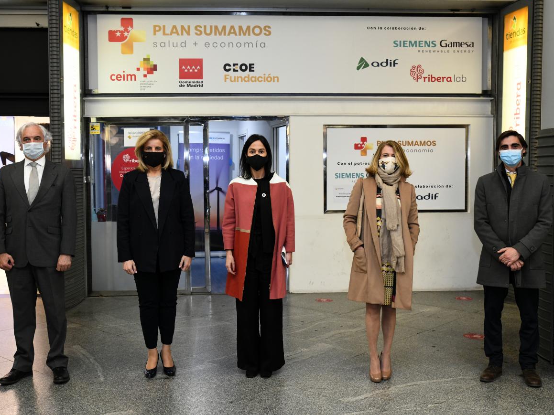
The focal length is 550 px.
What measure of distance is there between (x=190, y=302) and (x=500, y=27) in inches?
209

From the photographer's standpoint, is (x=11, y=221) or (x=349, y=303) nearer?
(x=11, y=221)

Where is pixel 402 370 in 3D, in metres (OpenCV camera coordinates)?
(0.97, 1.26, 4.26)

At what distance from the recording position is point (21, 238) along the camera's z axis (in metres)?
4.00

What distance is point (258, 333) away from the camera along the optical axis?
13.9ft

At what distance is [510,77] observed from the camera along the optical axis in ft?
22.9

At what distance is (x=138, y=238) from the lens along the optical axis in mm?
4029

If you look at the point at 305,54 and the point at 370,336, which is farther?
the point at 305,54

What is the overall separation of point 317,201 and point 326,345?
264 cm

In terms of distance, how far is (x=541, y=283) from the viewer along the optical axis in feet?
12.8

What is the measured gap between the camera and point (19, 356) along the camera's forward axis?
4.11 m

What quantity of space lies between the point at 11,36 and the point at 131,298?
3.69 metres

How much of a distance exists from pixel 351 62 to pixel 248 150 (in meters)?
3.59

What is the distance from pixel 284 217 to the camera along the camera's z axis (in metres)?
4.17

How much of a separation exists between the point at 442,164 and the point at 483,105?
3.27ft

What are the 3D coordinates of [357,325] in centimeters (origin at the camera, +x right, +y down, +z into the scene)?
(82, 121, 562)

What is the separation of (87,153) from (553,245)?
5.52 metres

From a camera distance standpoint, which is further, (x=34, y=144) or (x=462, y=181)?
(x=462, y=181)

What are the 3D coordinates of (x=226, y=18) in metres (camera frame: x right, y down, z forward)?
(-0.64, -2.42, 7.07)

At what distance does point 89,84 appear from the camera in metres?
7.09

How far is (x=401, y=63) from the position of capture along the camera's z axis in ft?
23.8
